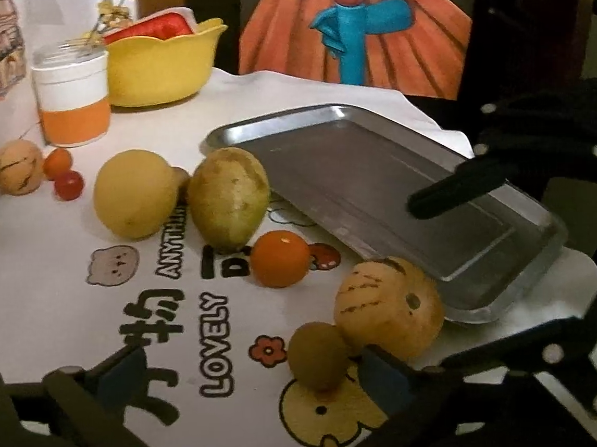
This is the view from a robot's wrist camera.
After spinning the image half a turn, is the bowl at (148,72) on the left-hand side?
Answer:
No
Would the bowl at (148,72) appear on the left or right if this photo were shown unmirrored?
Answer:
Left
